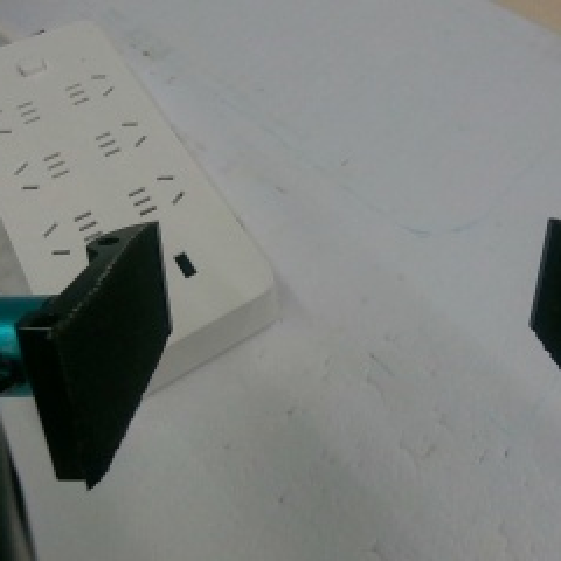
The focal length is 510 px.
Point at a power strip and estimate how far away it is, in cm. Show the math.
Location: (92, 171)
Endpoints: (18, 258), (180, 143)
Span in the image = sqrt((180 - 18)^2 + (258 - 143)^2) = 199 px
Actual span: about 8.6 cm
Depth = focal length * actual span / span in the image = 510 * 8.6 / 199 = 22.0 cm
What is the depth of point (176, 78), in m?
0.31
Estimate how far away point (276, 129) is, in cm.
28.8
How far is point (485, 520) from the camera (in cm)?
18.5
